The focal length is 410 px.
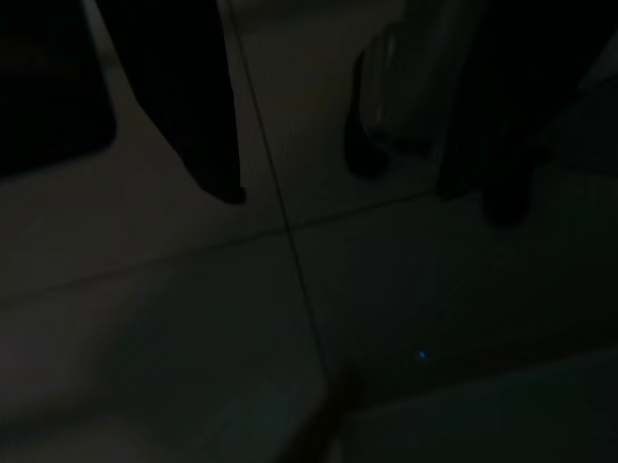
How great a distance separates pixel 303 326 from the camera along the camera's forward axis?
2.079ft

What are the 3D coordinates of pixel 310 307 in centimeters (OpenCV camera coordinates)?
(0.1, 12.0, 63.4)

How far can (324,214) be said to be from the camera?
0.627 metres

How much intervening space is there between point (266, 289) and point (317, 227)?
0.127 m

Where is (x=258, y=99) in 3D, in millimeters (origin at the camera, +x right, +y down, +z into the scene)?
(-78, -202, 621)

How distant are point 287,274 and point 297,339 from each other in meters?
0.105

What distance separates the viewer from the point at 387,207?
62.3 cm

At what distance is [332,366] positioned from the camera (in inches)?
24.95

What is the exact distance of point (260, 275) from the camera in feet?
2.085

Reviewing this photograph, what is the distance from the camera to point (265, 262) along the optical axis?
2.081 feet

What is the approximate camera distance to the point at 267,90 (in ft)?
2.030

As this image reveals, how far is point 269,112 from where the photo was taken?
62.1 centimetres

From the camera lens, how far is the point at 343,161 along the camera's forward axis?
62.0 cm

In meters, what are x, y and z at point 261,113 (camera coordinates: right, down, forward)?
(-0.073, -0.180, 0.622)
